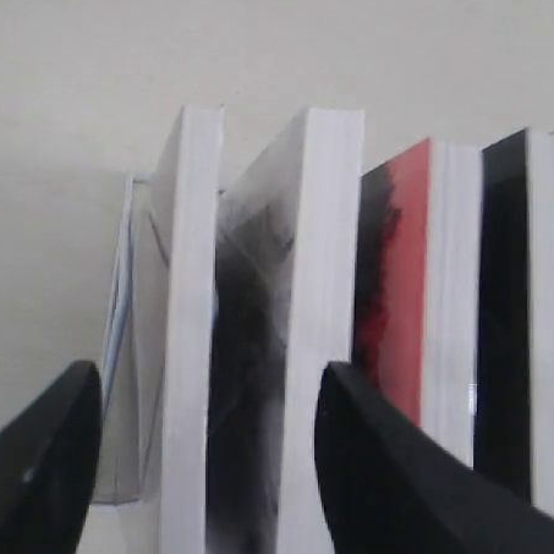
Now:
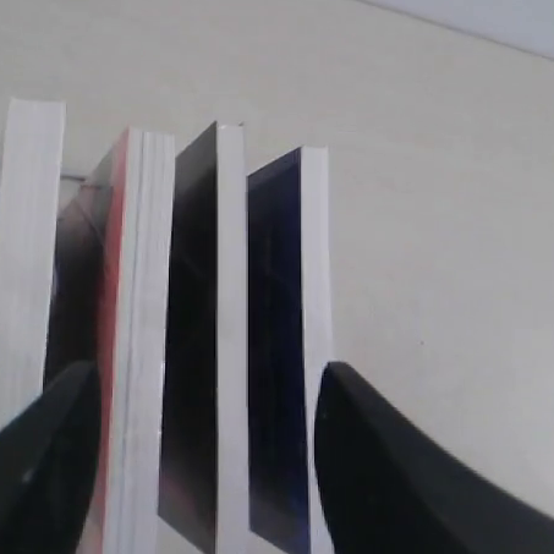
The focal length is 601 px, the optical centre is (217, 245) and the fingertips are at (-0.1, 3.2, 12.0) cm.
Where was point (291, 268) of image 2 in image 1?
out of view
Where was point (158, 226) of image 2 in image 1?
[465, 246]
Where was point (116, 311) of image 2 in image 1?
[422, 355]
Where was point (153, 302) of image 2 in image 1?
[460, 348]
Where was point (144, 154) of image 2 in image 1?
[449, 167]
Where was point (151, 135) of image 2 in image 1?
[454, 146]
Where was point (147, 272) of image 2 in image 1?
[456, 300]
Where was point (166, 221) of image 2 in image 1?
[474, 241]
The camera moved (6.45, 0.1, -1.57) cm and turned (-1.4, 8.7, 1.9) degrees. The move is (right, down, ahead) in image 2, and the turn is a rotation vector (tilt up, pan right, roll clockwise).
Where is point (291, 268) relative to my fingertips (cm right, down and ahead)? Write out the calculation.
Same point in image 1: out of view, so can't triangulate
Estimated depth ≈ 22.0 cm
Right of the camera = (x − centre x) × depth / focal length = (291 − 217) × 22.0 / 601 = 2.7 cm
Down from the camera = (y − centre y) × depth / focal length = (268 − 245) × 22.0 / 601 = 0.8 cm
From the fingertips = (right, down, depth) − fingertips = (2.7, 0.8, 22.0) − (-0.1, 3.2, 12.0) = (2.8, -2.4, 10.0) cm
Is that point where the fingertips would close? no
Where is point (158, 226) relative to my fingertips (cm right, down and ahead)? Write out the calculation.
Same point in image 1: (465, 246)
Lens distortion: small
With the camera's turn undone = (465, 246) rotated by (1.4, -8.7, -1.9) degrees = (364, 225)
Disparity in x = 364 − 158 = 206 px
Pixels from centre = 364 − 217 = 147 px
Depth = (focal length × move right − pixels from centre × move ahead) / disparity = (601 × 6.45 − 147 × (-1.57)) / 206 = (3876.45 − (-230.79)) / 206 = 4107.24 / 206 = 19.9 cm
Right of the camera = (x − centre x) × depth / focal length = (158 − 217) × 19.9 / 601 = -2.0 cm
Down from the camera = (y − centre y) × depth / focal length = (226 − 245) × 19.9 / 601 = -0.6 cm
From the fingertips = (right, down, depth) − fingertips = (-2.0, -0.6, 19.9) − (-0.1, 3.2, 12.0) = (-1.9, -3.8, 7.9) cm
Is that point where the fingertips would close? no
